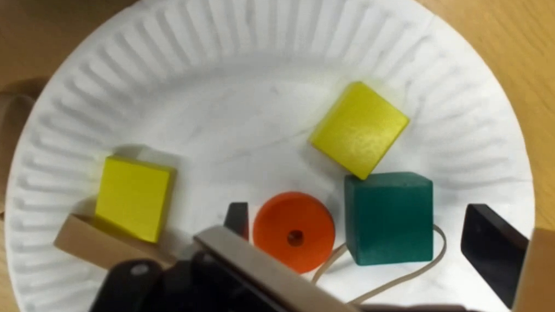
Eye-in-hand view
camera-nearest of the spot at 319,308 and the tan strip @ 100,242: The spot at 319,308
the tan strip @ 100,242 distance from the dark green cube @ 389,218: 5 inches
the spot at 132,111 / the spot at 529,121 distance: 7 inches
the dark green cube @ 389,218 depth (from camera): 6 inches
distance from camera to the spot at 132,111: 7 inches
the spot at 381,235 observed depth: 6 inches
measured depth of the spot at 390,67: 7 inches
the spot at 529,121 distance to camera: 7 inches
